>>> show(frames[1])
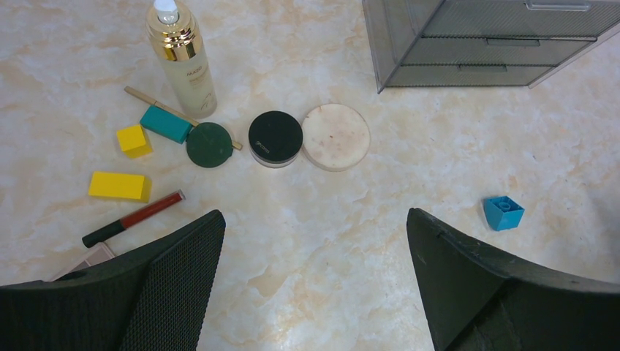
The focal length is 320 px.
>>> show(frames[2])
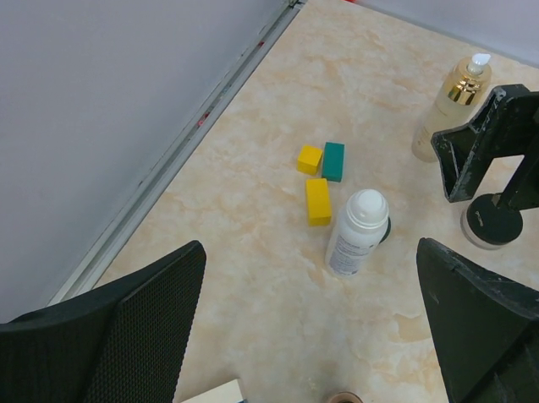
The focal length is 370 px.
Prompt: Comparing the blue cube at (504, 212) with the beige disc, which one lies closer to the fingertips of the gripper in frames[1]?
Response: the beige disc

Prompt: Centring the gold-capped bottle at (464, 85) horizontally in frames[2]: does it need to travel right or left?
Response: left

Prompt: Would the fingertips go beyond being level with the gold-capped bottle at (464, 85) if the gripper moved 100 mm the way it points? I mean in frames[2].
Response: no

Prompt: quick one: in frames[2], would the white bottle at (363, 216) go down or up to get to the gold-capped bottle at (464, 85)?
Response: up

